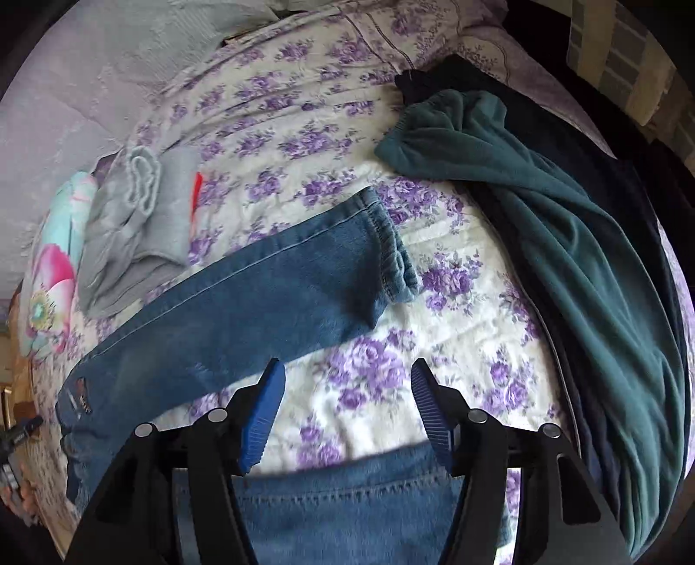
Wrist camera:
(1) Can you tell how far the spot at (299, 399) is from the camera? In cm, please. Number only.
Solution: 19.3
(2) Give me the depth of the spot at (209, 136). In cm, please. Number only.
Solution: 32.5
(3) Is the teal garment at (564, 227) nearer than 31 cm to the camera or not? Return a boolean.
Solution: true
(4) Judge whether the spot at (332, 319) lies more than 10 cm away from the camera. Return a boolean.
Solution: true
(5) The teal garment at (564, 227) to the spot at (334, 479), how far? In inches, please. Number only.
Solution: 10.6
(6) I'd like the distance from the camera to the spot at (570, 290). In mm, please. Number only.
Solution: 153
